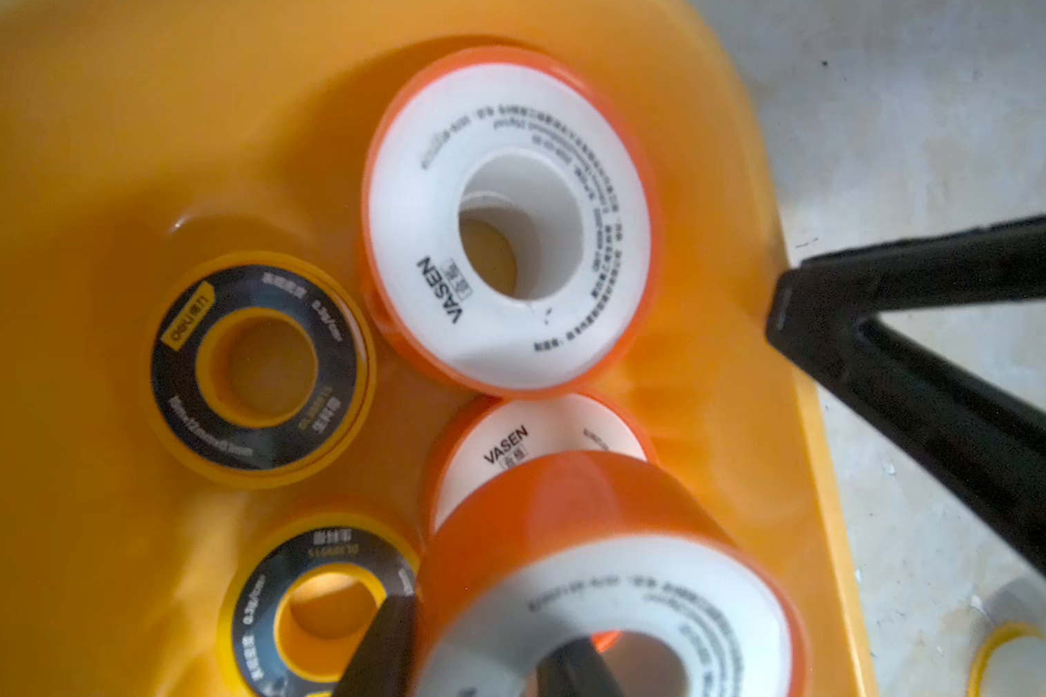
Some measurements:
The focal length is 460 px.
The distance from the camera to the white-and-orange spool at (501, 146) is 10.1 cm.
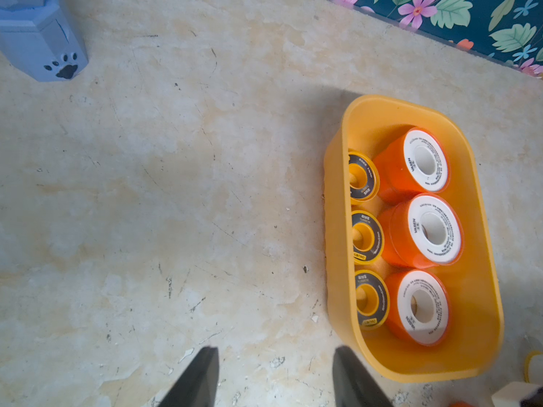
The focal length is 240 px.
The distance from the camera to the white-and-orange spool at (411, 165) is 26.0 cm.
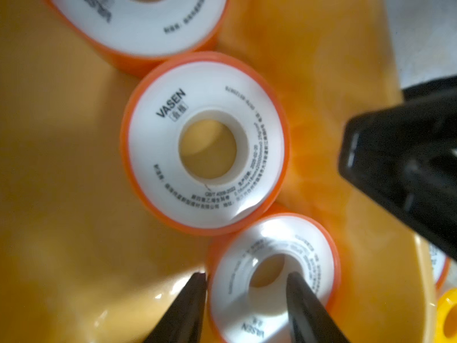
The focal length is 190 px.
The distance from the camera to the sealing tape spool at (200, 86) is 8.1 cm.
